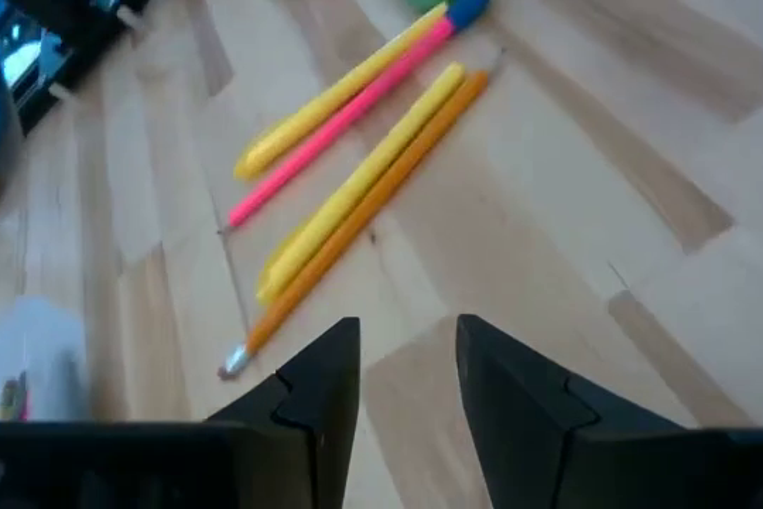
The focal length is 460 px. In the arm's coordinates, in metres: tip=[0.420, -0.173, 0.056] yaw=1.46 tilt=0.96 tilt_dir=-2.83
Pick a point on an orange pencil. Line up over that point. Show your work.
Orange pencil: at (362, 221)
Spot straight below the gripper: (485, 386)
Offset right in the picture ≈ -0.042 m
Offset up in the picture ≈ 0.074 m
Picture right, in the arm's axes = (cos(yaw), sin(yaw)) = (cos(1.46), sin(1.46)) = (0.111, 0.994)
Picture up, in the arm's axes = (-sin(yaw), cos(yaw)) = (-0.994, 0.111)
Move = offset right · picture right + offset up · picture up = -0.042 · (0.111, 0.994) + 0.074 · (-0.994, 0.111) = (-0.078, -0.034) m
New position = tip + move = (0.420, -0.173) + (-0.078, -0.034) = (0.342, -0.207) m
Distance to move = √((-0.078)² + (-0.034)²) = 0.085 m
Lined up before the move (within 0.02 m)? 0.085 ≥ 0.02, so no
